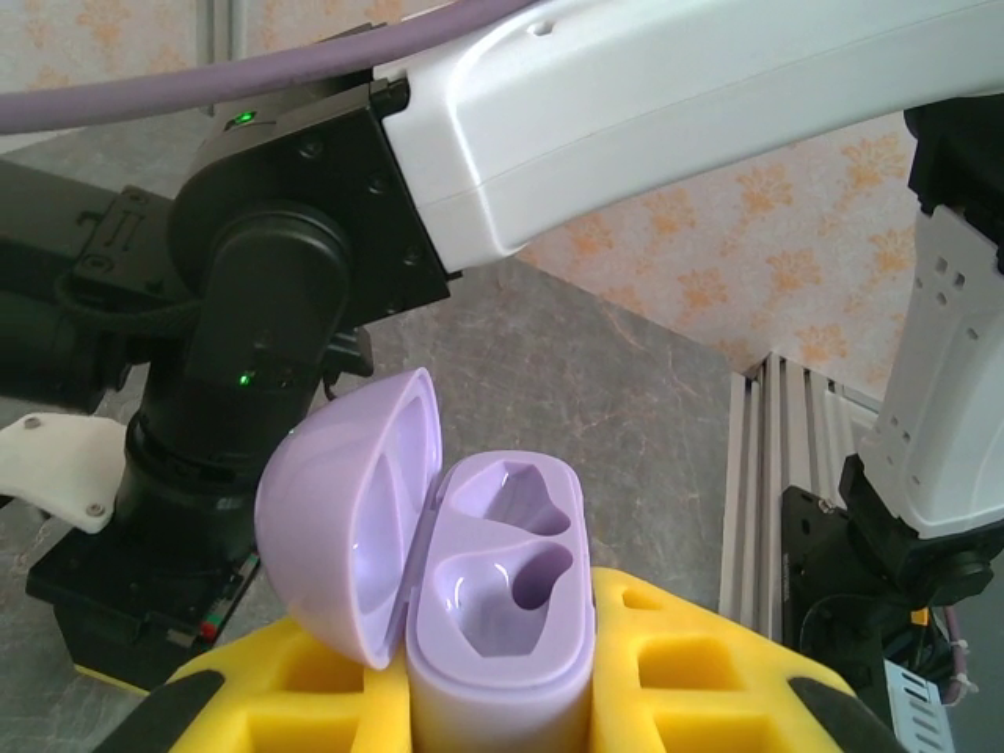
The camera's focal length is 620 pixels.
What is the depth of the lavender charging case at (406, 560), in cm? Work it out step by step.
Real size ~ 3.7 cm
Edge pixels: (262, 560), (587, 560)
Size in pixels = 587 - 262 = 325 px
Depth = focal length * real size / size in pixels = 620 * 3.7 / 325 = 7.1 cm
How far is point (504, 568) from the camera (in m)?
0.075
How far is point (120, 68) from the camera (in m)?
0.627
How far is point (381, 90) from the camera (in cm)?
14.4
